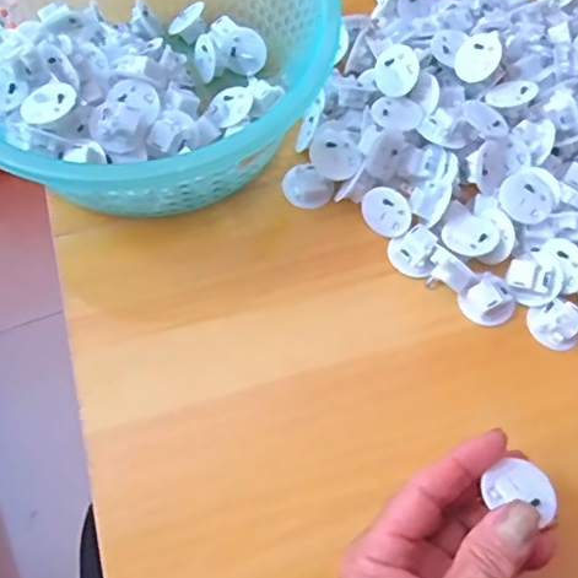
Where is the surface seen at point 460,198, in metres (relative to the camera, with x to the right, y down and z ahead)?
(0.110, -0.058, 0.435)

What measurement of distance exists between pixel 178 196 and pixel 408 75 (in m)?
0.17

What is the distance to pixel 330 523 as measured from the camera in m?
0.37

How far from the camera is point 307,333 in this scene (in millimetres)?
402

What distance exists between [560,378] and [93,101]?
1.057 ft

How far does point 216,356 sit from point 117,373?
0.06 meters

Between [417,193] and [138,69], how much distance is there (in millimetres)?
189

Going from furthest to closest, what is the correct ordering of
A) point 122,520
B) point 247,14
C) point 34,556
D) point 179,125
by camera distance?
point 34,556
point 247,14
point 179,125
point 122,520

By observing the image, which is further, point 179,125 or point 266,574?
point 179,125

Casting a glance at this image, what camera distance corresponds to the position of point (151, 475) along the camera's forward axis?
0.37 m

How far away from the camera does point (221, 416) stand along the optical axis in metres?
0.39

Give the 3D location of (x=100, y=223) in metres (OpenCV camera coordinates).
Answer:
(-0.121, -0.042, 0.439)

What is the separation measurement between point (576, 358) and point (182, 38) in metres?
0.34

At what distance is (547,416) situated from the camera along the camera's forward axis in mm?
385

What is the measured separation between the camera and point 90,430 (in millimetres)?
375

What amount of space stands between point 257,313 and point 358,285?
0.209 feet

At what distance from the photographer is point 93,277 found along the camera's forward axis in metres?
0.42

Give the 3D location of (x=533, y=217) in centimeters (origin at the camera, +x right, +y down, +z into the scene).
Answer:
(14.9, -4.4, 41.6)

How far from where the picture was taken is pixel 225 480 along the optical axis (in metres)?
0.38

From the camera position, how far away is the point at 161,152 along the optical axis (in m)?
0.42

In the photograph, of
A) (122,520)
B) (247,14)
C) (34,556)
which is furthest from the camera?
(34,556)

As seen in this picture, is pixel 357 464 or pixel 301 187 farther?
pixel 301 187
